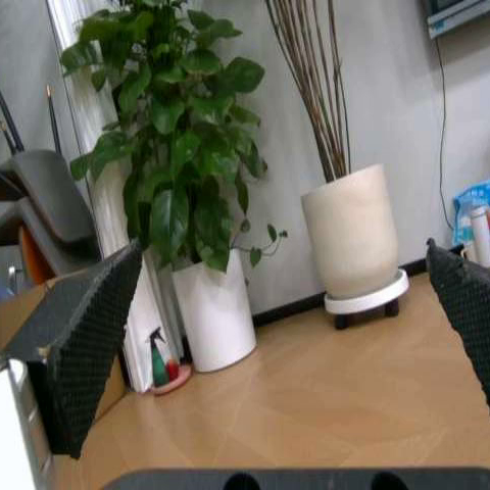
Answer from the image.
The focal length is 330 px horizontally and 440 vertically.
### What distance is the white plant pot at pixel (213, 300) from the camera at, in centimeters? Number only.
163.8

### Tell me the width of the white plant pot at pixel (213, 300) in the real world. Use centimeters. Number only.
34.4

